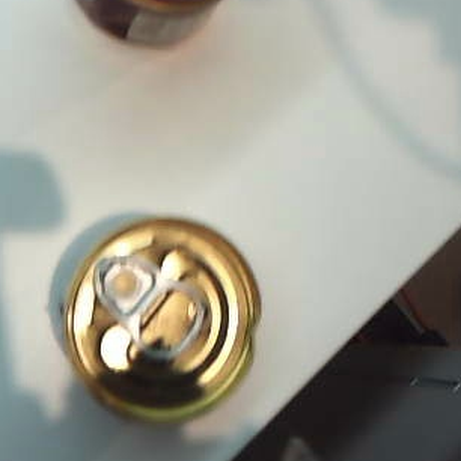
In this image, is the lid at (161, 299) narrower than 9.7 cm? Yes.
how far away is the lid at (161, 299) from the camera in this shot 18.5 cm.
